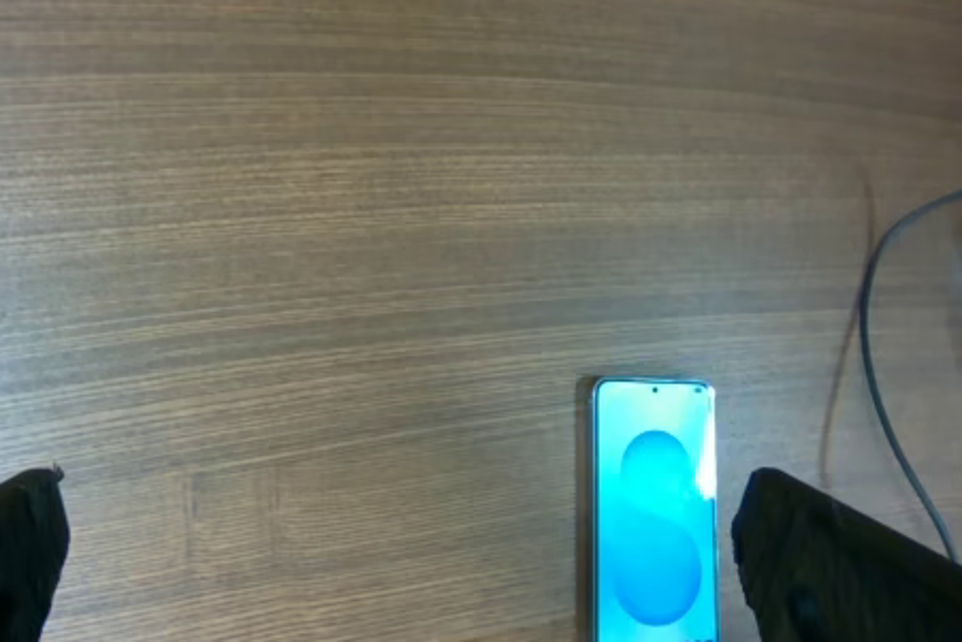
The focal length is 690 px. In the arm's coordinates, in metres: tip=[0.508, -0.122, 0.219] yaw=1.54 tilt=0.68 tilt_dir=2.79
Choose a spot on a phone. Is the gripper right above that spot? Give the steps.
Phone: pixel (653, 455)
Going straight down, the gripper lands at: (276, 425)
Error right in the picture ~ 0.191 m
Error up in the picture ~ -0.015 m
Picture right, in the arm's axes = (cos(yaw), sin(yaw)) = (cos(1.54), sin(1.54)) = (0.031, 1.000)
Picture up, in the arm's axes = (-sin(yaw), cos(yaw)) = (-1.000, 0.031)
Move = error right * picture right + error up * picture up = 0.191 * (0.031, 1.000) + (-0.015) * (-1.000, 0.031) = (0.021, 0.191) m
New position = tip + move = (0.508, -0.122) + (0.021, 0.191) = (0.529, 0.069) m
Length of the move = sqrt(0.021**2 + 0.191**2) = 0.192 m
Lined up (within 0.02 m)? 0.192 >= 0.02, so no
